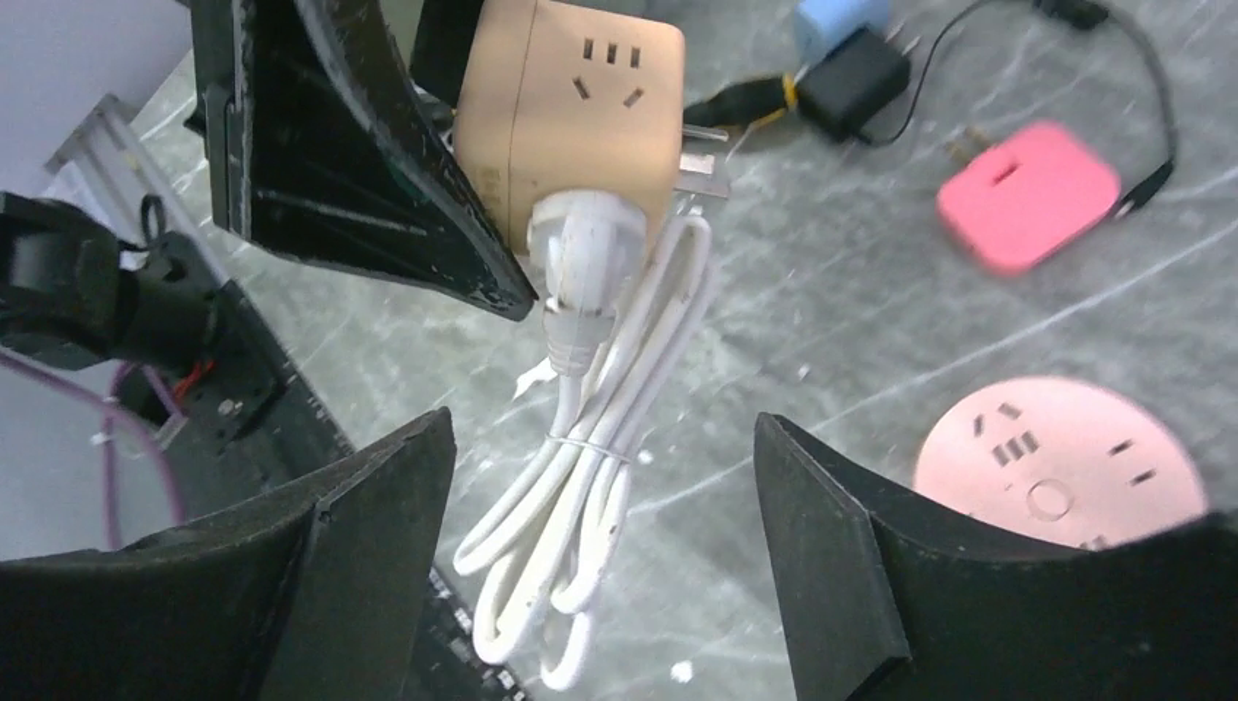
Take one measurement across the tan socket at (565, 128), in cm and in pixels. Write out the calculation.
True size ≈ 5.7 cm
Edge pixels: (456, 124), (680, 134)
Size in the image = √((680 − 456)² + (134 − 124)²) = 224 px
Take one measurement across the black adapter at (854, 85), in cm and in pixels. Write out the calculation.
True size ≈ 3.9 cm
Edge pixels: (828, 57), (879, 112)
Size in the image = √((879 − 828)² + (112 − 57)²) = 75 px
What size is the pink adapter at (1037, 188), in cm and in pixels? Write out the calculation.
True size ≈ 6.9 cm
Edge pixels: (960, 240), (1092, 152)
Size in the image = √((1092 − 960)² + (240 − 152)²) = 159 px
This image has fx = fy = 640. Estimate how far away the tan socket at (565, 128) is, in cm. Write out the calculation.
Distance = focal length × true size ÷ size in the image = 640 × 5.7 ÷ 224 = 16.3 cm
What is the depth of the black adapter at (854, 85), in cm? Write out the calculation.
Distance = focal length × true size ÷ size in the image = 640 × 3.9 ÷ 75 = 33.3 cm
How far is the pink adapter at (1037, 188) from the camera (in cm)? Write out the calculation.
Distance = focal length × true size ÷ size in the image = 640 × 6.9 ÷ 159 = 27.8 cm
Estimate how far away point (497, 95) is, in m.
0.160
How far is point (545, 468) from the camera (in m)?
0.198
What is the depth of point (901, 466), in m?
0.298
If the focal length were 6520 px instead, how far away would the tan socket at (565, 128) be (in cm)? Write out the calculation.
Distance = focal length × true size ÷ size in the image = 6520 × 5.7 ÷ 224 = 165.9 cm
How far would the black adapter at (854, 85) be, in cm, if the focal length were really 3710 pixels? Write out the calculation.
Distance = focal length × true size ÷ size in the image = 3710 × 3.9 ÷ 75 = 192.9 cm
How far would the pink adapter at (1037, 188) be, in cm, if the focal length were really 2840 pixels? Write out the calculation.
Distance = focal length × true size ÷ size in the image = 2840 × 6.9 ÷ 159 = 123.2 cm
